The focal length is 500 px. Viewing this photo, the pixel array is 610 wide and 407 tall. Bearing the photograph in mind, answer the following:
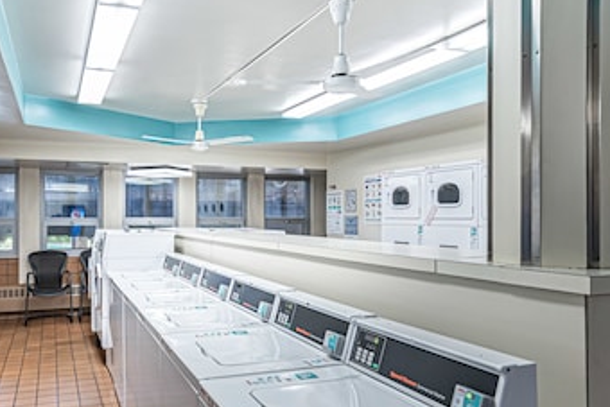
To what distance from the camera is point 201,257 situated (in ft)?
14.8

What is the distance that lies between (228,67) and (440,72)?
1.98 metres

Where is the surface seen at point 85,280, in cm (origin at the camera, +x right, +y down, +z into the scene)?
(-318, 111, 671)

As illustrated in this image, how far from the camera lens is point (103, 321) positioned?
15.0 ft

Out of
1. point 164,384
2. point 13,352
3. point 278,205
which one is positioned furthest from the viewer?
point 278,205

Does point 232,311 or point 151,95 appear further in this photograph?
point 151,95

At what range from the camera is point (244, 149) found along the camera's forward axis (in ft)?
24.4

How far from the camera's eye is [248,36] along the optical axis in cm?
375

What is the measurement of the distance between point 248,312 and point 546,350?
4.77ft

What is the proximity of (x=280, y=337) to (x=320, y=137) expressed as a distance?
4.98 m

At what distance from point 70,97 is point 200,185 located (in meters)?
3.24

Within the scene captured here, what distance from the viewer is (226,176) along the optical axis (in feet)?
27.3

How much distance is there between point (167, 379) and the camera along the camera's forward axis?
2.00 m

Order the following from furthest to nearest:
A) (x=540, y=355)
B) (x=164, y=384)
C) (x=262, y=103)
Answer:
(x=262, y=103), (x=164, y=384), (x=540, y=355)

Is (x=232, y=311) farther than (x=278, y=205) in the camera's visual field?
No

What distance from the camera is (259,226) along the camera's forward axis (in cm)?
857

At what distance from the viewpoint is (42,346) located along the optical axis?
200 inches

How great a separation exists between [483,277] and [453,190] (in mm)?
3920

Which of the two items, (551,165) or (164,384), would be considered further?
(164,384)

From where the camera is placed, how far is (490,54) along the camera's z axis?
1.85 m

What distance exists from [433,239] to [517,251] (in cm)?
399

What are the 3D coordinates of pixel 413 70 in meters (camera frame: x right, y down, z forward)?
(0.93, -1.19, 4.75)

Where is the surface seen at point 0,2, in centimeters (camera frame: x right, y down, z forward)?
(-186, -123, 280)
